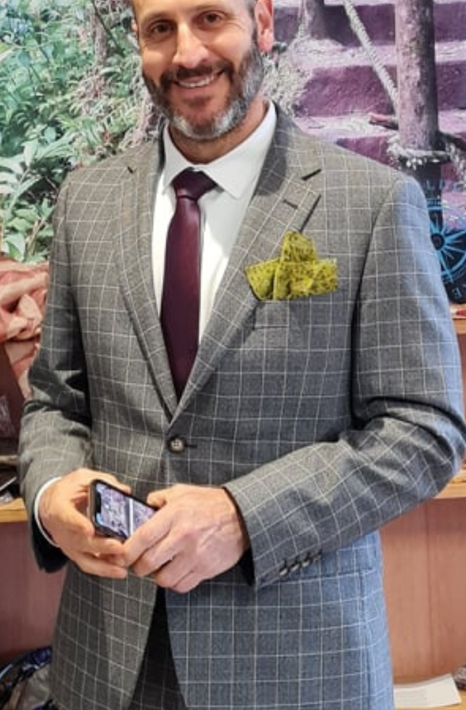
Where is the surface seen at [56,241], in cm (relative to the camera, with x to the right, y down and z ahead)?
(-25, -16, 159)

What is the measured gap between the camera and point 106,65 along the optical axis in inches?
87.8

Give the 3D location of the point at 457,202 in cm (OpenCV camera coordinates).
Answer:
(45, -31, 229)

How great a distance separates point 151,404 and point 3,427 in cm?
82

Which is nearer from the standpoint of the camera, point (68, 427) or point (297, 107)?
point (68, 427)

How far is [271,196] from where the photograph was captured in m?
1.47

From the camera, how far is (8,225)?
7.36ft

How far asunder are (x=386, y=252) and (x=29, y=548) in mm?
1203

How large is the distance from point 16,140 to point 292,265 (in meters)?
1.00

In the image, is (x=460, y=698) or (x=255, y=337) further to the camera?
(x=460, y=698)

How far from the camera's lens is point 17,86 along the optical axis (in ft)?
7.27

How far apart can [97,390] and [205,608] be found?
0.32 m

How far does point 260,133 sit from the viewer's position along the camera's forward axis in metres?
1.53

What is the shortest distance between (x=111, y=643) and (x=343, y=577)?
307 mm

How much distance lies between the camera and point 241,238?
56.9 inches

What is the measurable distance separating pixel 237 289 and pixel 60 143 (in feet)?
3.12

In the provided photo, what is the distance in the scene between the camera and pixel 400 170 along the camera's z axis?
2283mm

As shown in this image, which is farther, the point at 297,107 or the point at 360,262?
the point at 297,107

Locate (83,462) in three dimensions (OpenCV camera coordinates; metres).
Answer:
(-0.20, 0.14, 1.51)

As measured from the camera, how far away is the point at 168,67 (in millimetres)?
1471

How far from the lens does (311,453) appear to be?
1.39m
